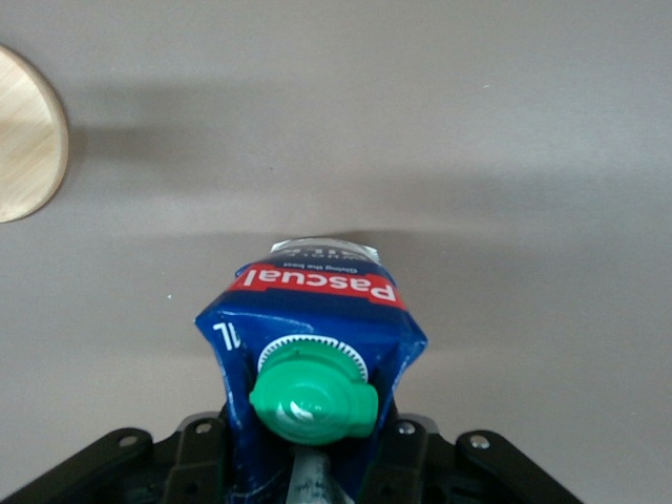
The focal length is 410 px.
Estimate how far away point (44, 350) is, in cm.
31.7
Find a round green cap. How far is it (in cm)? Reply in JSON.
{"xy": [311, 396], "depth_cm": 10.9}
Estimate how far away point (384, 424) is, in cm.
12.0
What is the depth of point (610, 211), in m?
0.300
